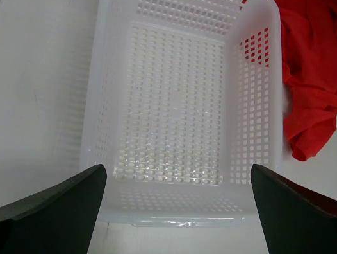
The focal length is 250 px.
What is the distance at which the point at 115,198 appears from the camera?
318 mm

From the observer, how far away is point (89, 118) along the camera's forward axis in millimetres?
288

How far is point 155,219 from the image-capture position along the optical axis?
0.936 ft

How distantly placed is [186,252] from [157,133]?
7.70 inches

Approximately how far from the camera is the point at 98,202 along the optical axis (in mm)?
137

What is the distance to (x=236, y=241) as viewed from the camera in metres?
0.42

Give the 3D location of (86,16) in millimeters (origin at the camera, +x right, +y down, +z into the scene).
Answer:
(-131, -176, 416)

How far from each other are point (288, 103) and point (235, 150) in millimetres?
172

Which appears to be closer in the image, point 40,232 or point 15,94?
point 40,232

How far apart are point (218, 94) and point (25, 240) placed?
0.41 m

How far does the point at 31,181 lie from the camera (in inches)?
14.03

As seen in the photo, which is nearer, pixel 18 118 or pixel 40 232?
pixel 40 232

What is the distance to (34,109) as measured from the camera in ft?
1.22

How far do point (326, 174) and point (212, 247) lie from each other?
0.28 meters

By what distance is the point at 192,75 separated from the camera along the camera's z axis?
44.4 cm

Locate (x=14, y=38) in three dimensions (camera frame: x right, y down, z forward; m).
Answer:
(-0.226, -0.129, 0.383)

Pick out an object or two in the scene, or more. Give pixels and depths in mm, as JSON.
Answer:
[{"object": "white perforated plastic basket", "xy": [256, 110], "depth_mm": 387}]
